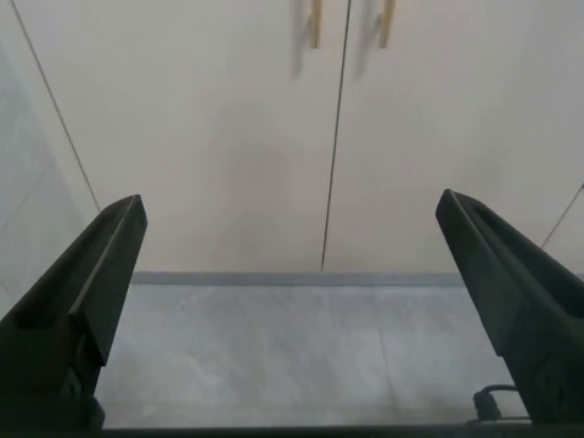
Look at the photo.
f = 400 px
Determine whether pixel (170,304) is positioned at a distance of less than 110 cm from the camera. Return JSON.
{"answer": true}

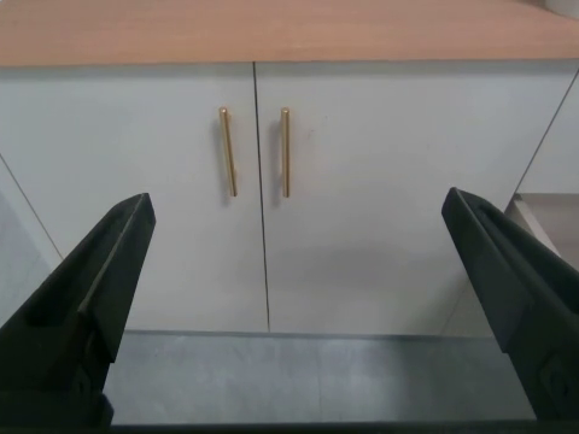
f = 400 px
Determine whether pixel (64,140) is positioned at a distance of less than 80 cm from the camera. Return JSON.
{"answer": true}

